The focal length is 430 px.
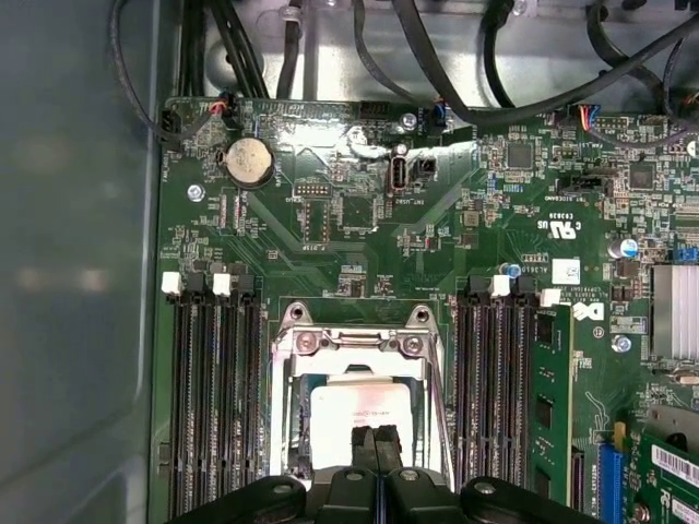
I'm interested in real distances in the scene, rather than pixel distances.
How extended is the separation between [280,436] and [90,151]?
136mm

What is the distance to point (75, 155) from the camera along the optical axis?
0.136 meters

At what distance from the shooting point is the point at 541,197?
0.657 feet

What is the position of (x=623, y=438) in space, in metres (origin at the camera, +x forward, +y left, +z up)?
(0.187, -0.120, -0.075)

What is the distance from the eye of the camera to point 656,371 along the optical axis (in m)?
0.200

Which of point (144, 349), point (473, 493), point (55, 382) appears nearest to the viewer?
point (473, 493)

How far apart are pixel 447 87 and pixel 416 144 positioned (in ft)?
0.125

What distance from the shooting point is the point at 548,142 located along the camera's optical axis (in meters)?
0.201

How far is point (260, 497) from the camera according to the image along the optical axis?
0.099 meters

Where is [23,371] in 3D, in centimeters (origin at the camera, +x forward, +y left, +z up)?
(11.4, 8.7, -2.8)

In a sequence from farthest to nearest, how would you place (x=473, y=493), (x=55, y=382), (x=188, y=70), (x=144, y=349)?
(x=188, y=70) → (x=144, y=349) → (x=55, y=382) → (x=473, y=493)

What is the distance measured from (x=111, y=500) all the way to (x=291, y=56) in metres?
0.210

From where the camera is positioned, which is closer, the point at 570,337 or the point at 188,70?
the point at 570,337

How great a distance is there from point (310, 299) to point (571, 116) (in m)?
0.146

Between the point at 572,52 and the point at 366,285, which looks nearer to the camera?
the point at 366,285

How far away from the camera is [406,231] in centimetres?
19.8

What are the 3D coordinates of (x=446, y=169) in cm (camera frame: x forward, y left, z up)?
(19.9, -4.5, 4.5)

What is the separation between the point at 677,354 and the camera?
18.9 centimetres

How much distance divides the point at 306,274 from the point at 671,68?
189 millimetres

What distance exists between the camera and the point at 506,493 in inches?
4.04

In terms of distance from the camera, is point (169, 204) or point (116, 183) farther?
point (169, 204)

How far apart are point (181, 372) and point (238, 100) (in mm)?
123

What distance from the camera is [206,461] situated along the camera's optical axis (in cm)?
19.0
